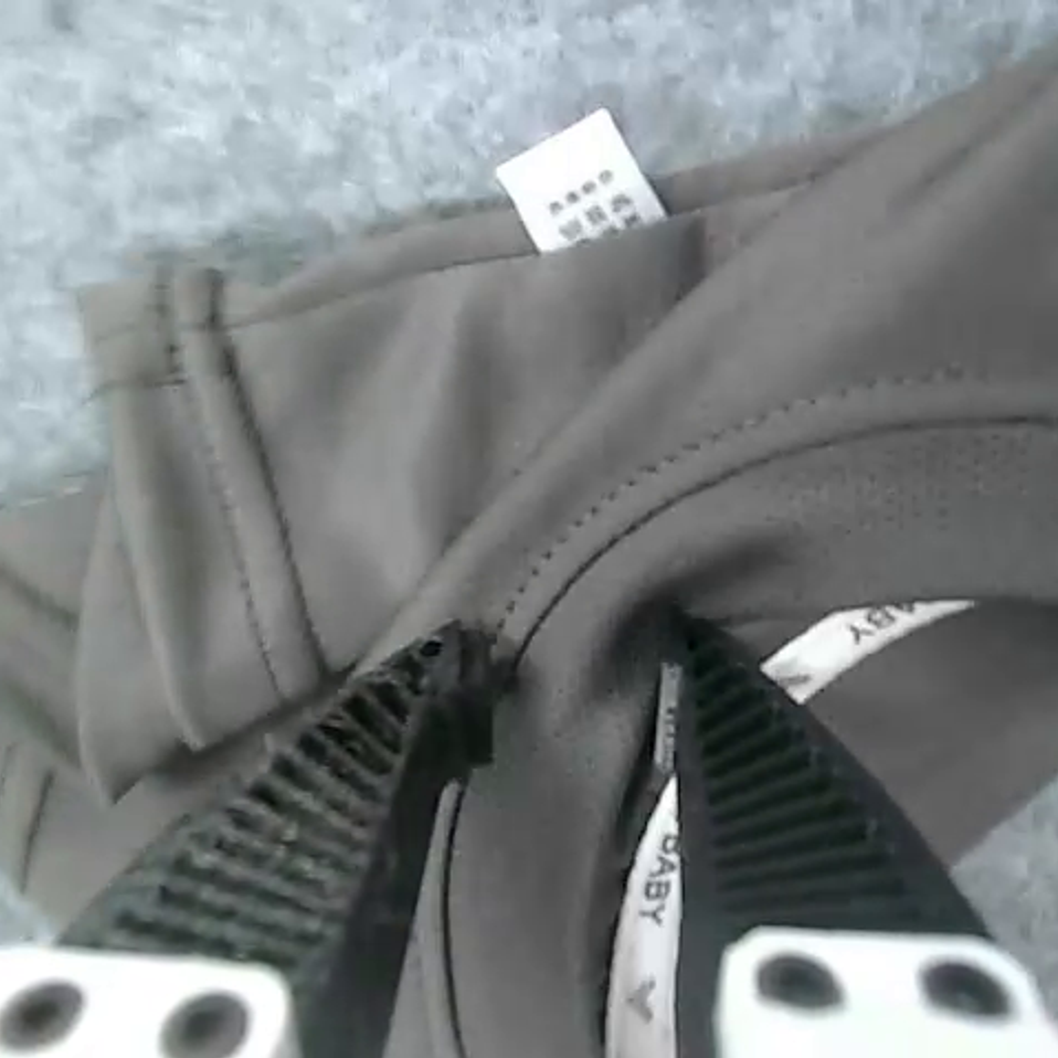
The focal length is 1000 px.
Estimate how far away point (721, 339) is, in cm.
12.5
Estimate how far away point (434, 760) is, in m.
0.115
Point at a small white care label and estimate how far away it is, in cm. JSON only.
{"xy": [579, 184], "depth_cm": 13.1}
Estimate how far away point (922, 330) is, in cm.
11.9
